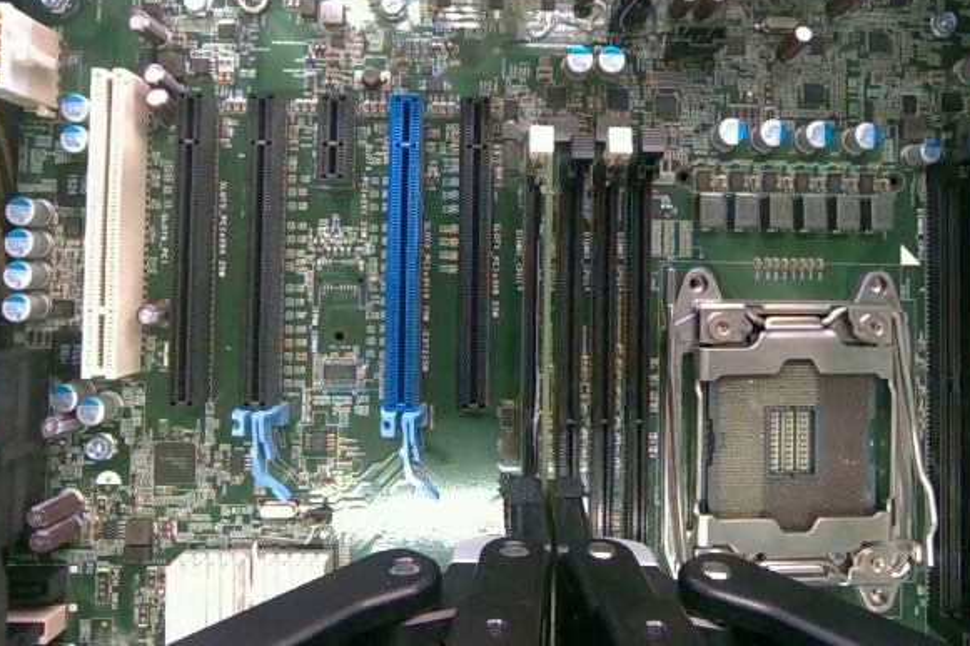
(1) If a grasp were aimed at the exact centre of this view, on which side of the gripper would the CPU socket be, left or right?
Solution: right
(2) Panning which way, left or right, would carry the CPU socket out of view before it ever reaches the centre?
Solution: left
